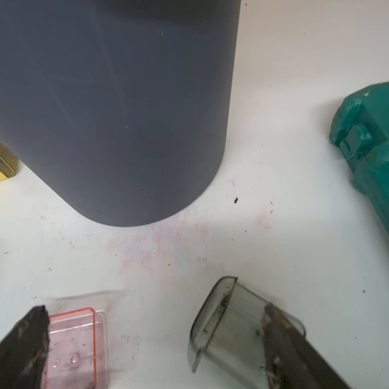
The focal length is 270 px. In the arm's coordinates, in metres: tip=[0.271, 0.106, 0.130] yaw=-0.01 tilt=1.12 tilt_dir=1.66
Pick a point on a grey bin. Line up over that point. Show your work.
Grey bin: pixel (75, 79)
Spot straight below the gripper: (190, 359)
Gap right in the image ≈ -0.028 m
Gap up in the image ≈ 0.082 m
Image right, in the arm's axes = (cos(yaw), sin(yaw)) = (cos(-0.01), sin(-0.01)) = (1.000, -0.010)
Image up, in the arm's axes = (-sin(yaw), cos(yaw)) = (0.010, 1.000)
Move = gap right × image right + gap up × image up = -0.028 × (1.000, -0.010) + 0.082 × (0.010, 1.000) = (-0.027, 0.082) m
New position = tip + move = (0.271, 0.106) + (-0.027, 0.082) = (0.244, 0.188) m
Distance to move = √((-0.027)² + 0.082²) = 0.086 m
Already lined up (within 0.02 m)? 0.086 ≥ 0.02, so no
